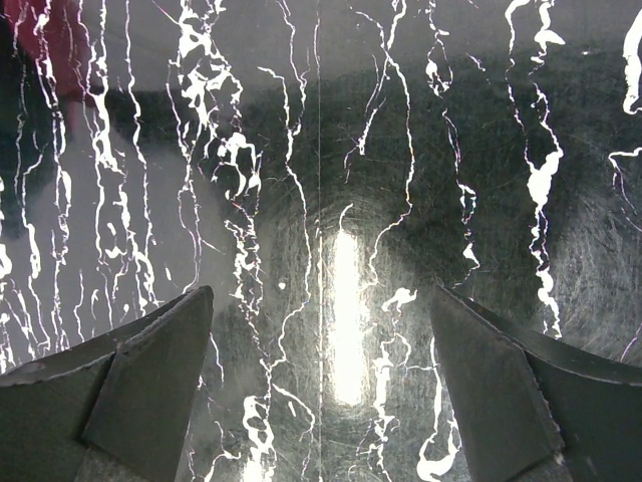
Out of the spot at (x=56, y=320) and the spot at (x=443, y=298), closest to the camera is the spot at (x=443, y=298).
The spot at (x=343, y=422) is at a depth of 10.4 inches.
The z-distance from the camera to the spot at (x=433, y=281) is 9.1 inches.
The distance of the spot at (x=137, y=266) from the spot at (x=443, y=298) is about 10.6 inches.
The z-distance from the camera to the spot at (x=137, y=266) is 12.7 inches.
